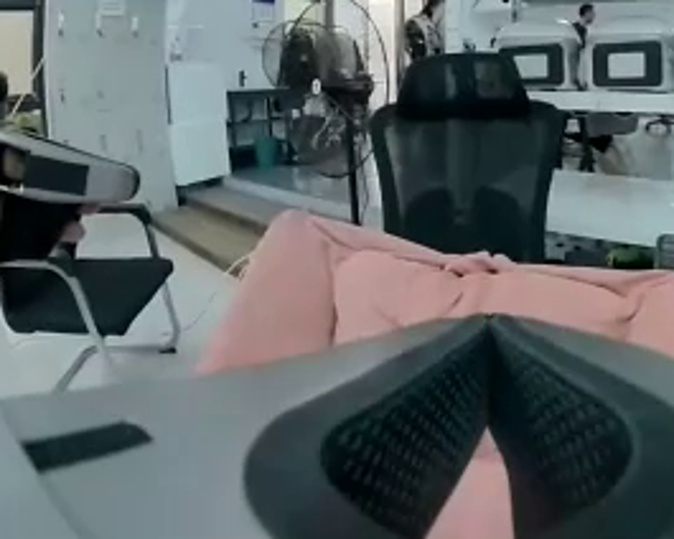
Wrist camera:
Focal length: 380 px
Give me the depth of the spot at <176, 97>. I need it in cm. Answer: 326.0 cm
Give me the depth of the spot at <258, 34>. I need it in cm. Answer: 386.9 cm
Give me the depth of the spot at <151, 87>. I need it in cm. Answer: 309.7 cm
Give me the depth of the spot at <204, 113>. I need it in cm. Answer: 345.6 cm
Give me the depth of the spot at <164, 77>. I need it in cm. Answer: 312.4 cm
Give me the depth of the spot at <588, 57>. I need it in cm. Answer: 89.1 cm
